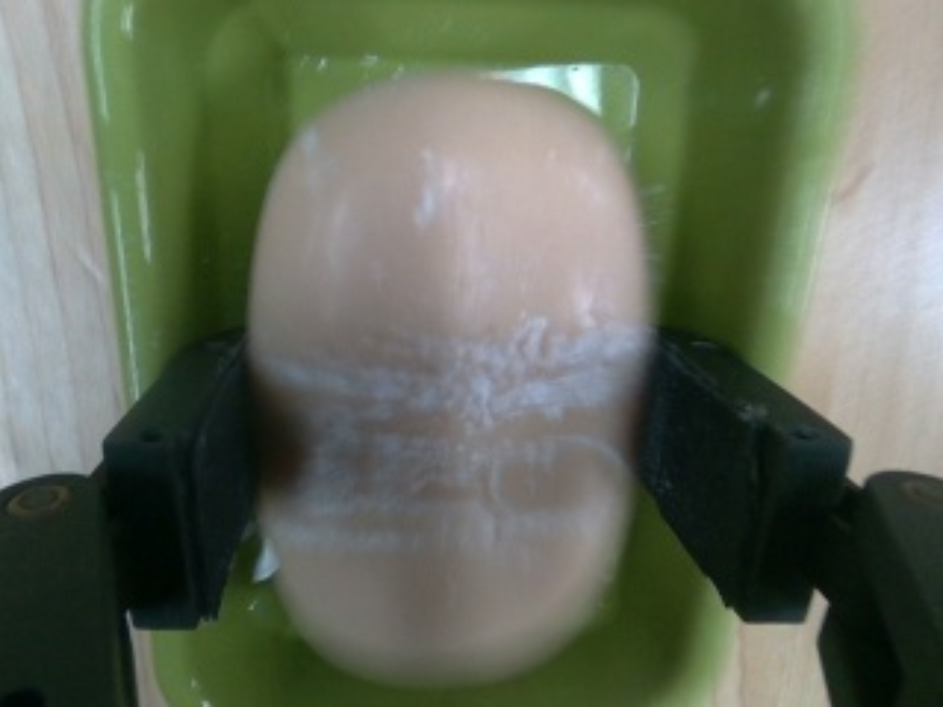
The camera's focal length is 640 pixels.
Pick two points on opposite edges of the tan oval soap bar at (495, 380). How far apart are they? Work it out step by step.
True size ≈ 4.6 cm
Opposite edges: (254, 380), (637, 380)
Size in pixels = 637 − 254 = 383 px
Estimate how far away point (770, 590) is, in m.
0.07
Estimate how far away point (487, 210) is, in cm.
6.7
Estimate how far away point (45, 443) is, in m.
0.12
